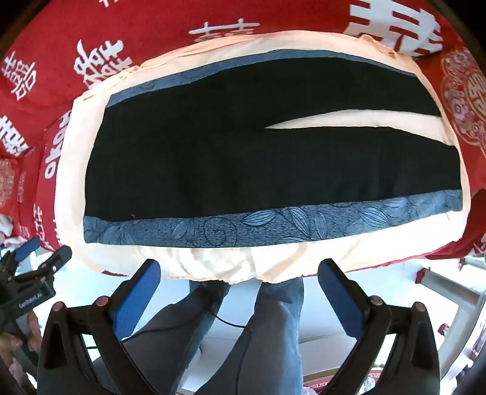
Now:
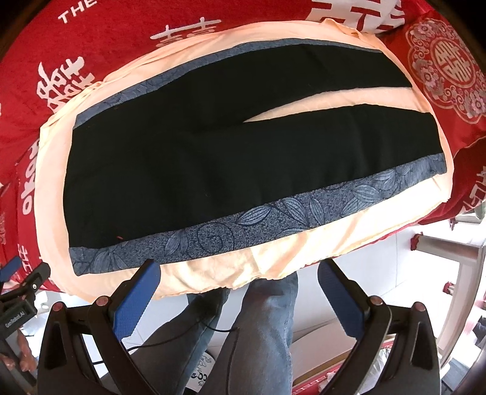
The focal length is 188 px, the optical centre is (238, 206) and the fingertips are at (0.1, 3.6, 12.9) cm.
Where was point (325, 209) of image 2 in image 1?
[329, 224]
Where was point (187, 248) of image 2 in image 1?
[192, 236]
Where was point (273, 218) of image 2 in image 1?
[277, 224]
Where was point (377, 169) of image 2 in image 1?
[389, 195]
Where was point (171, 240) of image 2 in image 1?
[179, 226]
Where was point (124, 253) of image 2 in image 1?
[134, 230]
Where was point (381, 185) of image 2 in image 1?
[390, 211]
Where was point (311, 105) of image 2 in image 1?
[334, 121]
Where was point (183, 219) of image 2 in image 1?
[194, 209]
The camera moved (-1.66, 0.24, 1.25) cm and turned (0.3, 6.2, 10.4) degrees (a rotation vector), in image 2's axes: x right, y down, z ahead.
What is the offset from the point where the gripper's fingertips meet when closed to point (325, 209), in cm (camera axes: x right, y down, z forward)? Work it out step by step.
Match in image 1: (329, 224)
Lens distortion: too large to triangulate
Depth ≈ 24.0 cm
Right of the camera ≈ 12.1 cm
Down from the camera ≈ 0.4 cm
Offset = (right, down, depth) − fingertips = (12.1, 0.4, 24.0) − (0.1, 3.6, 12.9) = (12.0, -3.2, 11.1) cm
Between the fingers? no
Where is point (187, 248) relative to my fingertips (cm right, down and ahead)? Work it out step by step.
Match in image 1: (192, 236)
Lens distortion: too large to triangulate
Depth ≈ 25.7 cm
Right of the camera ≈ -7.3 cm
Down from the camera ≈ 5.9 cm
Offset = (right, down, depth) − fingertips = (-7.3, 5.9, 25.7) − (0.1, 3.6, 12.9) = (-7.4, 2.3, 12.8) cm
Between the fingers? no
